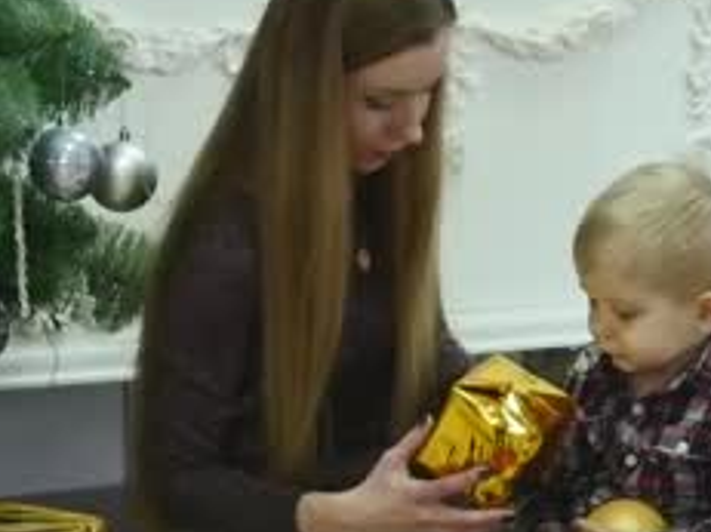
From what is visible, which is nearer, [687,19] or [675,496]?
[675,496]

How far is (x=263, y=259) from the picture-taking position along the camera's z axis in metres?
3.08

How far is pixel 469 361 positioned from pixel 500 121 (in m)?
0.72

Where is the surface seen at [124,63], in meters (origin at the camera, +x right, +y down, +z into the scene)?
(-0.26, -0.23, 3.63)

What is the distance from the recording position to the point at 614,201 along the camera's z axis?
2.96m

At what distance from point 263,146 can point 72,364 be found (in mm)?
648

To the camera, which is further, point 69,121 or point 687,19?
point 687,19

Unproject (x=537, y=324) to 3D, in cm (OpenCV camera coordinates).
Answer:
(22, 7, 398)

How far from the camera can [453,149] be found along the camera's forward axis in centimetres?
388

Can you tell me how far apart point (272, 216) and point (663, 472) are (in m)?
0.44

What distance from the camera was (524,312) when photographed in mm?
3973

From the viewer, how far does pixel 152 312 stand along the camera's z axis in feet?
10.3

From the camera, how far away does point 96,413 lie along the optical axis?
4348 mm

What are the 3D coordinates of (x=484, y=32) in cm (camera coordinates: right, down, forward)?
(15, -28, 387)

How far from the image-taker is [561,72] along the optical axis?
395 cm

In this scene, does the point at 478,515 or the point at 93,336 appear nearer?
the point at 478,515

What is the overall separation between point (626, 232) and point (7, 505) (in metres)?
0.68

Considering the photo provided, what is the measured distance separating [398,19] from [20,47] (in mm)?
381

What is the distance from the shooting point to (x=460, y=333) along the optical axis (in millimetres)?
3903

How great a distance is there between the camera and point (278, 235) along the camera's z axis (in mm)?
3066

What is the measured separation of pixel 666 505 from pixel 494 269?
99 cm
